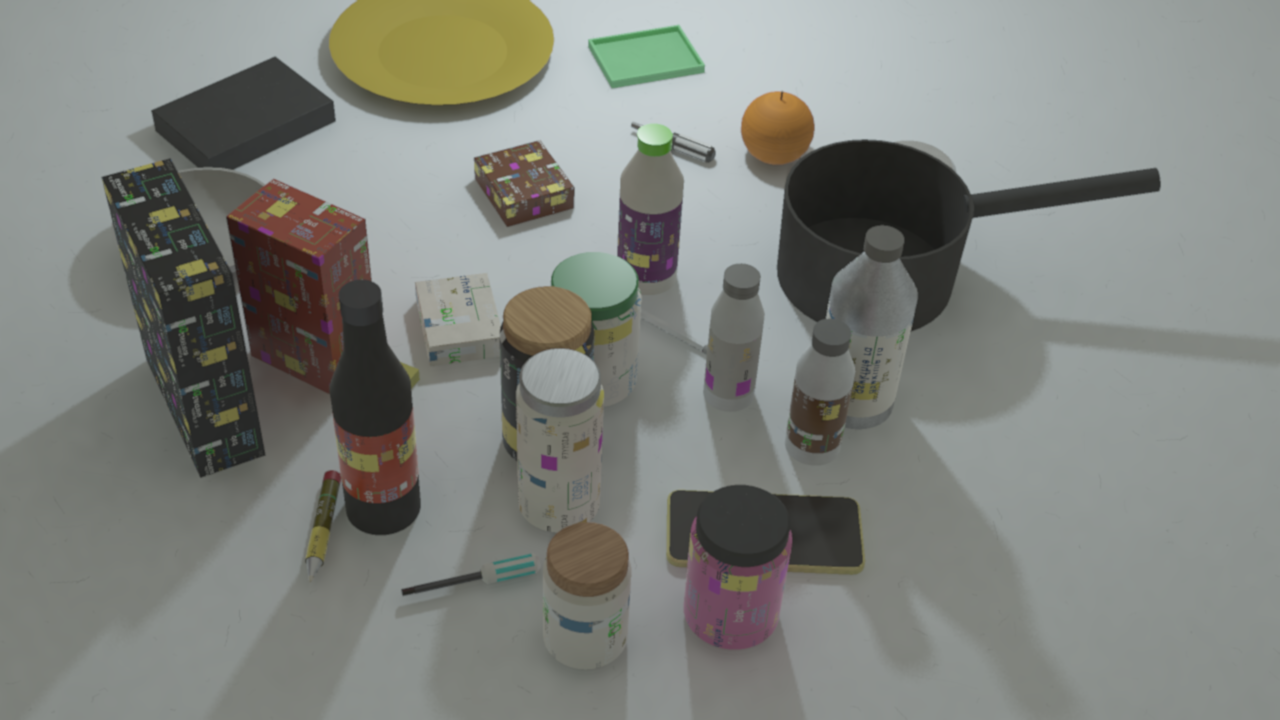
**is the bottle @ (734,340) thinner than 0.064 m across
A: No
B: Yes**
B

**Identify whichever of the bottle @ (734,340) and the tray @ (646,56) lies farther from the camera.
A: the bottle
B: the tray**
B

